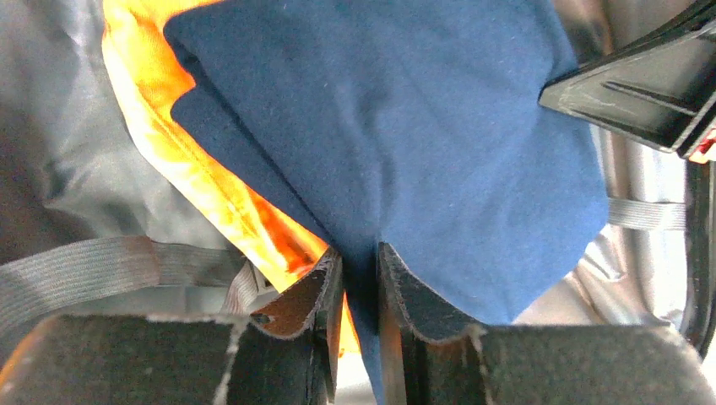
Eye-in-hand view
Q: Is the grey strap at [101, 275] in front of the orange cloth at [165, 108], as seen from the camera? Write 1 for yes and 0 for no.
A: 1
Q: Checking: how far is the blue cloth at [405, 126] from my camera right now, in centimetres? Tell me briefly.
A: The blue cloth at [405, 126] sits about 18.6 cm away.
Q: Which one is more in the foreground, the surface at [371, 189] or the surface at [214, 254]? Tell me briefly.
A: the surface at [371, 189]
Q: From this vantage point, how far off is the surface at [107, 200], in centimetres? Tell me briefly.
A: The camera is 17.3 cm from the surface at [107, 200].
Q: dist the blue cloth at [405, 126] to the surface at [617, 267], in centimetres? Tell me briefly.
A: Roughly 27.3 cm.
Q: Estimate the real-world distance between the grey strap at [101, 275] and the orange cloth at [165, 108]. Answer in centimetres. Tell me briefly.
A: I'd say 7.8 cm.
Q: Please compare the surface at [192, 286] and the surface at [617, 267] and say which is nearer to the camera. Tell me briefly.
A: The surface at [192, 286] sits closer.
